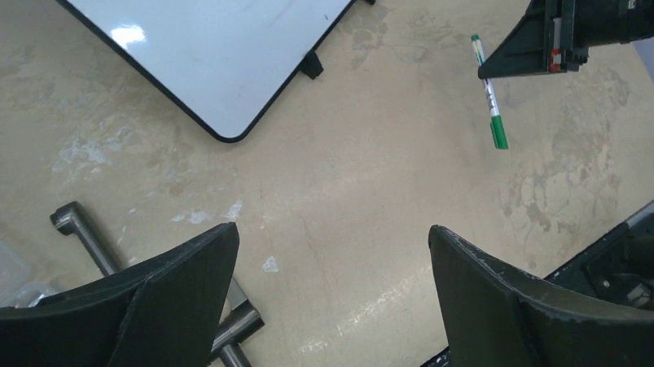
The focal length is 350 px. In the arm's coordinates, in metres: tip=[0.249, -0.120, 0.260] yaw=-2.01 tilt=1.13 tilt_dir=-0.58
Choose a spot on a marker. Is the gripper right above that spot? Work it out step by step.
Marker: at (497, 124)
Where the gripper would land: (275, 254)
Offset right in the image ≈ 0.247 m
Offset up in the image ≈ 0.151 m
Image right, in the arm's axes = (cos(yaw), sin(yaw)) = (cos(-2.01), sin(-2.01)) = (-0.425, -0.905)
Image up, in the arm's axes = (-sin(yaw), cos(yaw)) = (0.905, -0.425)
Move = offset right * image right + offset up * image up = 0.247 * (-0.425, -0.905) + 0.151 * (0.905, -0.425) = (0.032, -0.288) m
New position = tip + move = (0.249, -0.120) + (0.032, -0.288) = (0.281, -0.408) m
Length of the move = sqrt(0.032^2 + (-0.288)^2) = 0.290 m
Lined up (within 0.02 m)? 0.290 >= 0.02, so no
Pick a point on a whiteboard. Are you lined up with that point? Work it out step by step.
Whiteboard: at (219, 33)
Where the gripper would land: (275, 254)
Offset right in the image ≈ -0.072 m
Offset up in the image ≈ 0.204 m
Image right, in the arm's axes = (cos(yaw), sin(yaw)) = (cos(-2.01), sin(-2.01)) = (-0.425, -0.905)
Image up, in the arm's axes = (-sin(yaw), cos(yaw)) = (0.905, -0.425)
Move = offset right * image right + offset up * image up = -0.072 * (-0.425, -0.905) + 0.204 * (0.905, -0.425) = (0.215, -0.022) m
New position = tip + move = (0.249, -0.120) + (0.215, -0.022) = (0.464, -0.142) m
Length of the move = sqrt(0.215^2 + (-0.022)^2) = 0.216 m
Lined up (within 0.02 m)? 0.216 >= 0.02, so no
